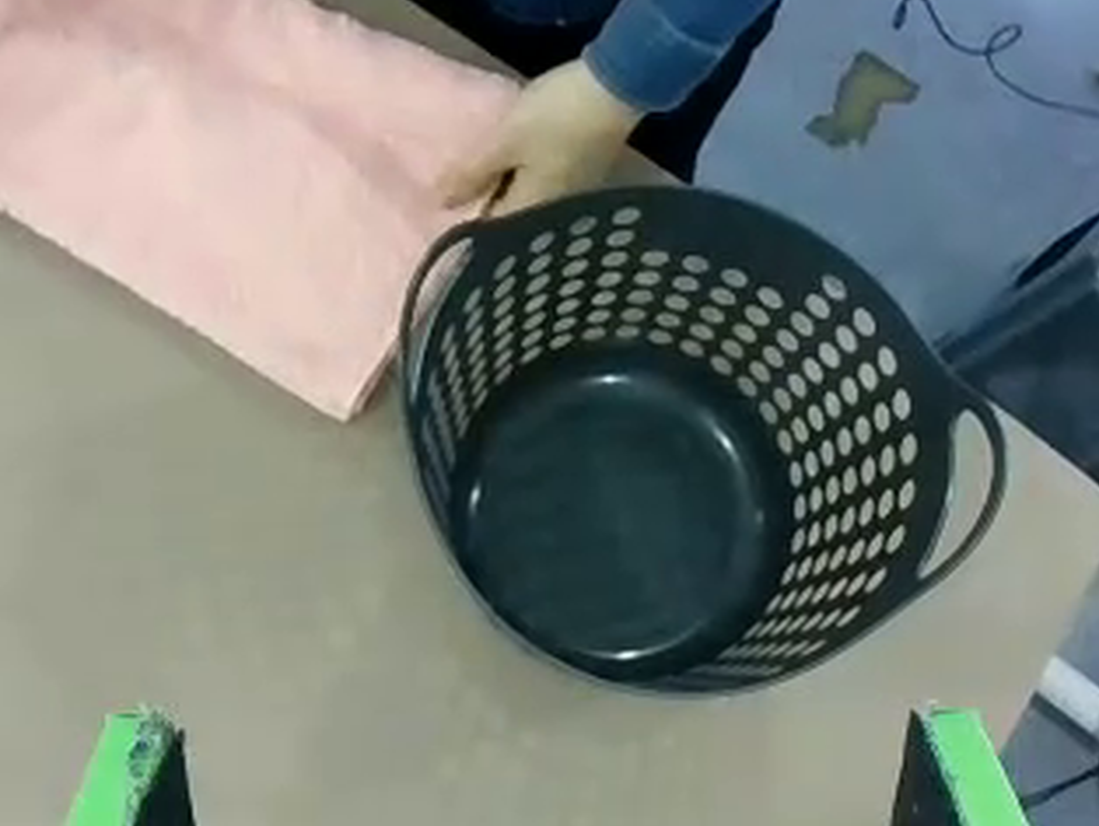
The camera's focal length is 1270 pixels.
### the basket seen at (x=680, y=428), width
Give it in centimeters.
Approx. 25.8 centimeters.

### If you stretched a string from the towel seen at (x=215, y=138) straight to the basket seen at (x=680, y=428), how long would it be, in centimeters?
Approx. 33.8 centimeters.

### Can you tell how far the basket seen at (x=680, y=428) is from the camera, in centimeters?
Approx. 76.2 centimeters.

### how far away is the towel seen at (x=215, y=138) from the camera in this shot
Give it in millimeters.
Approx. 763 millimeters.

